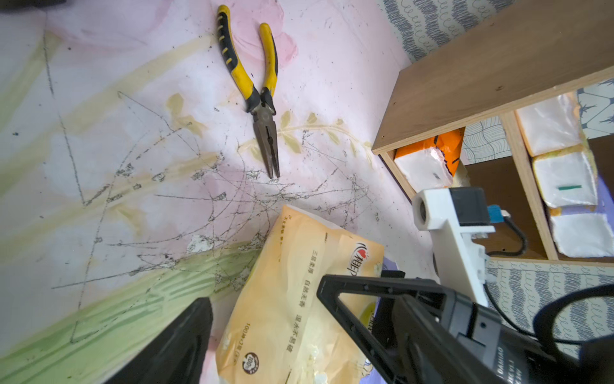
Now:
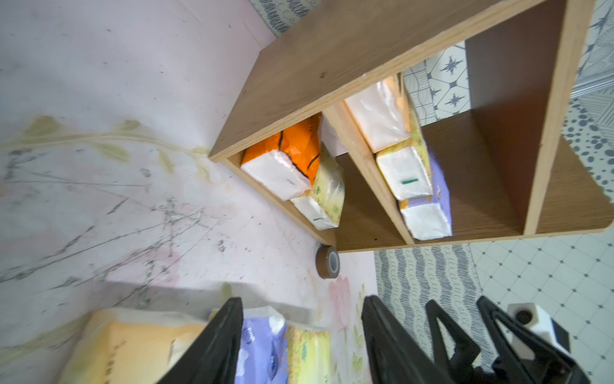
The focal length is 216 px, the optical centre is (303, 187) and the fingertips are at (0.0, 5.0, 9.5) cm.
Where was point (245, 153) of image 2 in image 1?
[399, 149]
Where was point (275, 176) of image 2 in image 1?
[422, 170]
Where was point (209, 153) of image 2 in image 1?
[372, 147]
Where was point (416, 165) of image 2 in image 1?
[582, 171]
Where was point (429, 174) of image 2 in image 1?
[596, 182]
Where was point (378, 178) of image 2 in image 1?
[532, 180]
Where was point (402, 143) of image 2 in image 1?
[568, 148]
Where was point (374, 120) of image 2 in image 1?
[544, 125]
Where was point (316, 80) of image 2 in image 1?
[491, 92]
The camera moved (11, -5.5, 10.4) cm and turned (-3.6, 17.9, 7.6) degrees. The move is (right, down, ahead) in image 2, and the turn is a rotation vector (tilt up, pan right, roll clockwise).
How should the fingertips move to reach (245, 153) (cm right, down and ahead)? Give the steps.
Match in image 1: (399, 149)
Lens distortion: small
Without the rotation = (399, 149) rotated by (3.6, -17.9, -7.6) degrees = (321, 131)
Shift in x = 321 - 245 = 76 px
Pixels from centre = 321 - 303 = 18 px
Depth = (focal length × move right - pixels from centre × move ahead) / shift = (216 × 11 - 18 × 10.4) / 76 = (2376 - 187.2) / 76 = 2188.8 / 76 = 28.8 cm
Right of the camera ≈ -7.8 cm
Down from the camera ≈ -4.2 cm
From the fingertips = (right, down, depth) - fingertips = (-7.8, -4.2, 28.8) - (0.0, 5.0, 9.5) = (-7.8, -9.2, 19.3) cm
Between the fingers? no
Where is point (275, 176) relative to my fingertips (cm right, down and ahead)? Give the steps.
Match in image 1: (422, 170)
Lens distortion: small
Without the rotation = (422, 170) rotated by (3.6, -17.9, -7.6) degrees = (342, 149)
Shift in x = 342 - 275 = 67 px
Pixels from centre = 342 - 303 = 39 px
Depth = (focal length × move right - pixels from centre × move ahead) / shift = (216 × 11 - 39 × 10.4) / 67 = (2376 - 405.6) / 67 = 1970.4 / 67 = 29.4 cm
Right of the camera = (x - centre x) × depth / focal length = (275 - 303) × 29.4 / 216 = -3.8 cm
Down from the camera = (y - centre y) × depth / focal length = (176 - 187) × 29.4 / 216 = -1.5 cm
From the fingertips = (right, down, depth) - fingertips = (-3.8, -1.5, 29.4) - (0.0, 5.0, 9.5) = (-3.8, -6.5, 19.9) cm
Between the fingers? no
